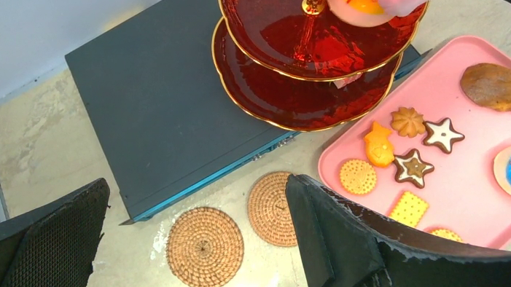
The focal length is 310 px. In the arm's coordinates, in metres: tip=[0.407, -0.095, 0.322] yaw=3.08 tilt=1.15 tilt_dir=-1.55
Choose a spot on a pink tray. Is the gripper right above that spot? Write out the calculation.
Pink tray: at (472, 208)
Spot straight below the gripper: (247, 214)
Gap right in the image ≈ 0.284 m
Gap up in the image ≈ 0.006 m
Image right, in the arm's axes = (cos(yaw), sin(yaw)) = (cos(3.08), sin(3.08)) = (-0.998, 0.062)
Image up, in the arm's axes = (-sin(yaw), cos(yaw)) = (-0.062, -0.998)
Move = gap right * image right + gap up * image up = 0.284 * (-0.998, 0.062) + 0.006 * (-0.062, -0.998) = (-0.284, 0.012) m
New position = tip + move = (0.407, -0.095) + (-0.284, 0.012) = (0.123, -0.083) m
Distance to move = sqrt((-0.284)^2 + 0.012^2) = 0.284 m
Lined up (within 0.02 m)? 0.284 >= 0.02, so no
